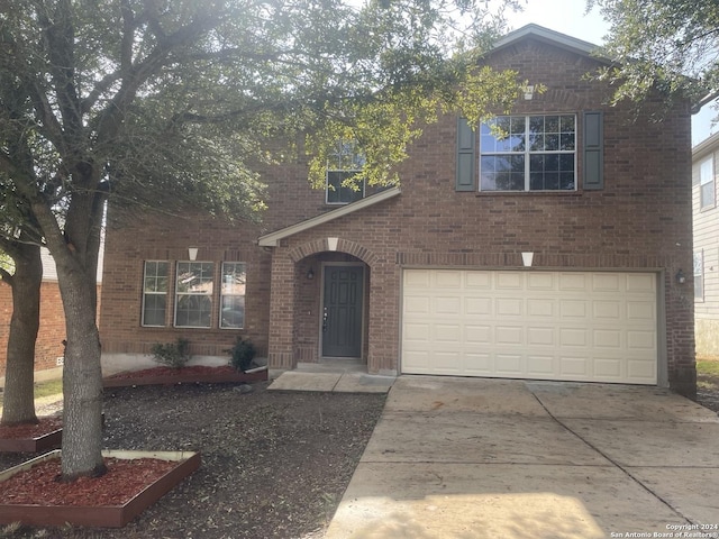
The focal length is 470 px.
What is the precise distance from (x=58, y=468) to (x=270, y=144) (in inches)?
251

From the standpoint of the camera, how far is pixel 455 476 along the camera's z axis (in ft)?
15.4

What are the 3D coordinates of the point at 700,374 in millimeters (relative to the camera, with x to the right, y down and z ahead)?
(8610, 2652, 11766)

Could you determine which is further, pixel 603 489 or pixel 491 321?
pixel 491 321

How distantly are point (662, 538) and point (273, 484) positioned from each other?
336 centimetres

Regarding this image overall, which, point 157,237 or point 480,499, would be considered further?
point 157,237

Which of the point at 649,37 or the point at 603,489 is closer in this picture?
the point at 603,489

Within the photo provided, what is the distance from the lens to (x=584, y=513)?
3869 millimetres

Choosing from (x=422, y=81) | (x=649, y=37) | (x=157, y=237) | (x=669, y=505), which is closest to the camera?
(x=669, y=505)

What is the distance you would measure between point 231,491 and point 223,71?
5.00 meters

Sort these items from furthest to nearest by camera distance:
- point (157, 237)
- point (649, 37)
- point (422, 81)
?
point (157, 237) > point (649, 37) > point (422, 81)

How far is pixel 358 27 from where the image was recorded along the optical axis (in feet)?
18.0

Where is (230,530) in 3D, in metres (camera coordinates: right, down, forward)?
(-1.05, 2.13, 3.80)

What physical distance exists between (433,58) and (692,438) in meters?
5.93

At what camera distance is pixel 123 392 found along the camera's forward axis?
9.37 metres

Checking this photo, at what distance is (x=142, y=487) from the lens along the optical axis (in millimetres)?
4266

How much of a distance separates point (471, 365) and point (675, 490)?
206 inches

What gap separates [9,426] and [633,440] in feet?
26.9

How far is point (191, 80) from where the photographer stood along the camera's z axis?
18.8 ft

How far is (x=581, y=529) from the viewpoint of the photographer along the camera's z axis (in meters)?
3.61

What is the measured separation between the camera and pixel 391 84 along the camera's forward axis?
5.79 m

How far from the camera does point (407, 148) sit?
980cm

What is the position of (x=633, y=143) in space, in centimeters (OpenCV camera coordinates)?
(542, -250, 923)
